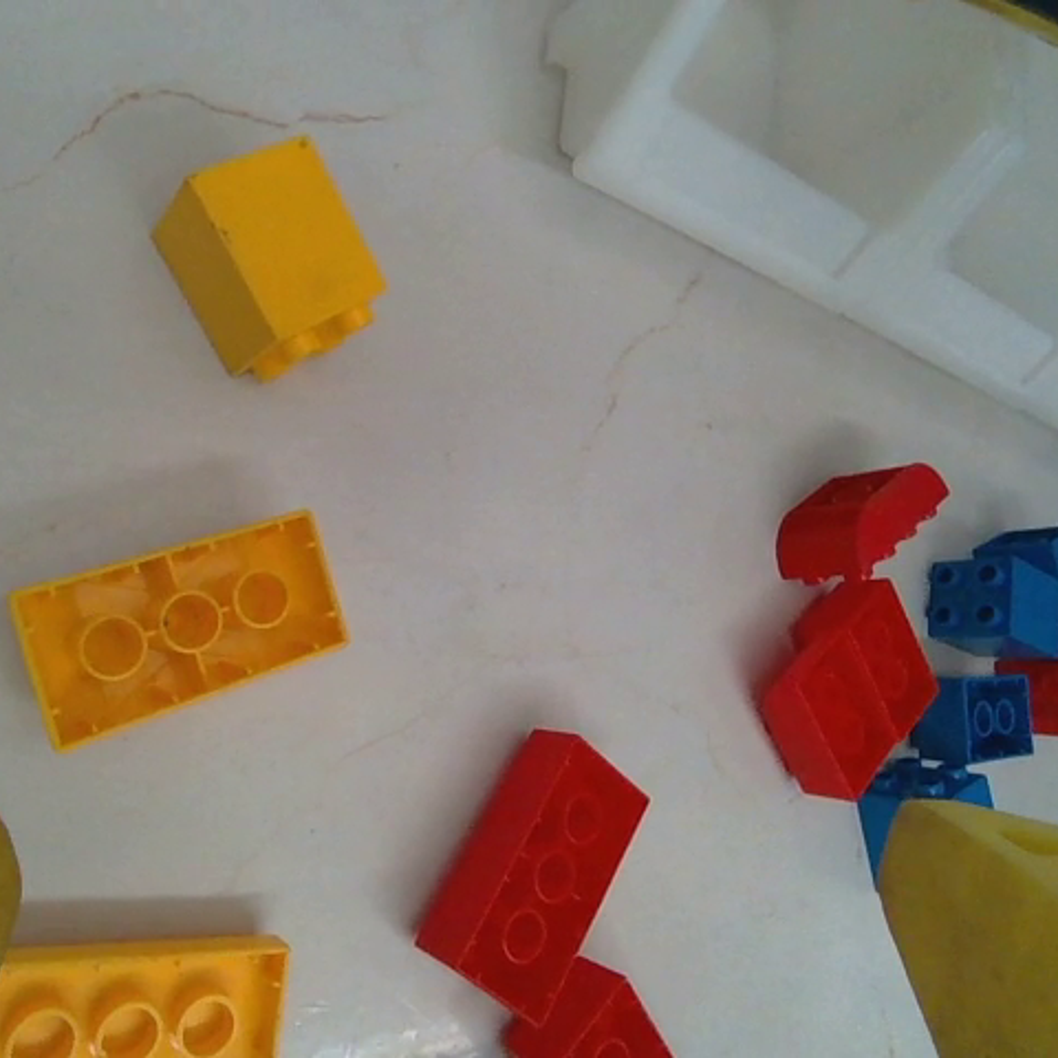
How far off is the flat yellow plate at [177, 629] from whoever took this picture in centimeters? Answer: approximately 17.6 cm
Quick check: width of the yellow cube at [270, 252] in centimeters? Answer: approximately 4.2 cm
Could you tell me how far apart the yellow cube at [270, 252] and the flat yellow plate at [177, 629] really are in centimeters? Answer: approximately 8.1 cm
